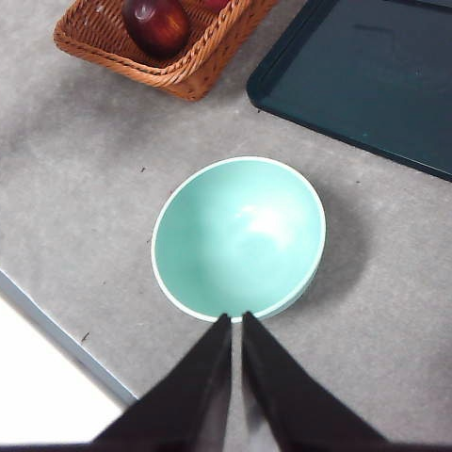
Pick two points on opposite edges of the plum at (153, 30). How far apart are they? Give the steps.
True span ~ 6.0 cm
Endpoints: (127, 30), (188, 30)
Span in pixels = 188 - 127 = 61 px
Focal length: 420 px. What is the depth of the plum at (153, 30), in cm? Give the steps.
Distance from the camera = focal length * true span / span in pixels = 420 * 6.0 / 61 = 41.3 cm
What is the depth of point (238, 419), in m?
0.284
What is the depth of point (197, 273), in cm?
31.7
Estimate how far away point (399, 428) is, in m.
0.254
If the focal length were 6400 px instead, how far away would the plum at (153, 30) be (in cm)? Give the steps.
Distance from the camera = focal length * true span / span in pixels = 6400 * 6.0 / 61 = 629.5 cm
